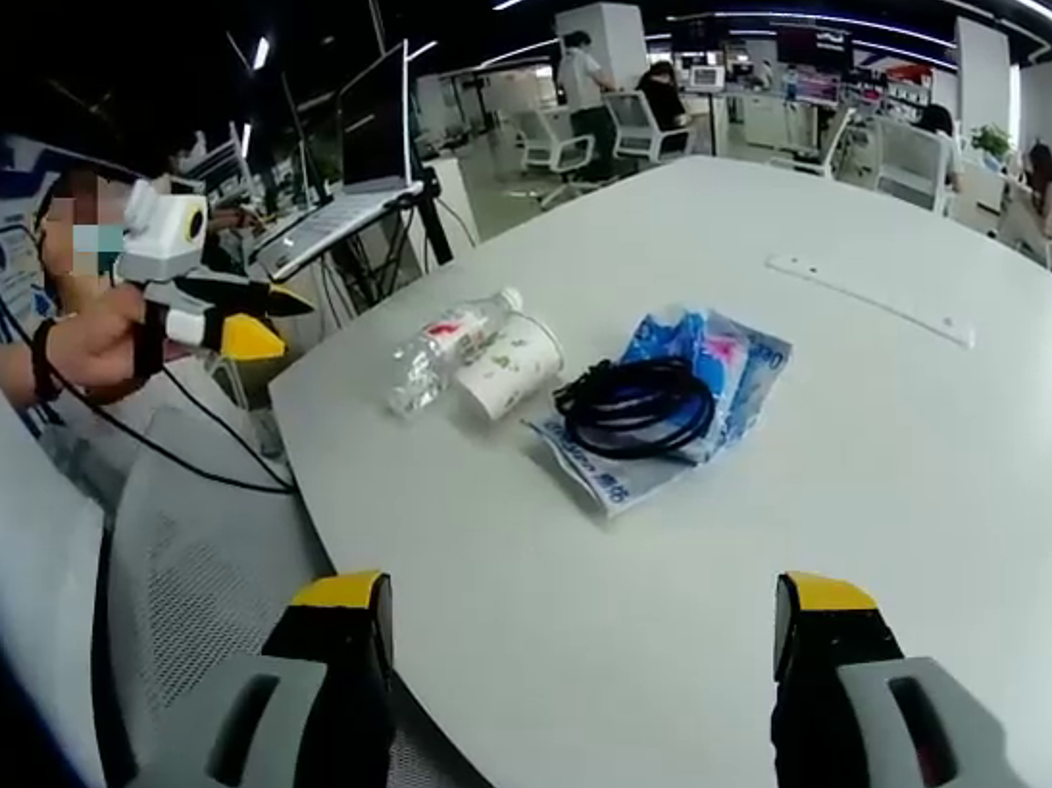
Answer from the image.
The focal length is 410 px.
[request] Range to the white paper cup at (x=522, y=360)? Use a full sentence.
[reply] The camera is separated from the white paper cup at (x=522, y=360) by 12.7 inches.
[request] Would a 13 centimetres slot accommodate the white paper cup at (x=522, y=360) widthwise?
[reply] Yep
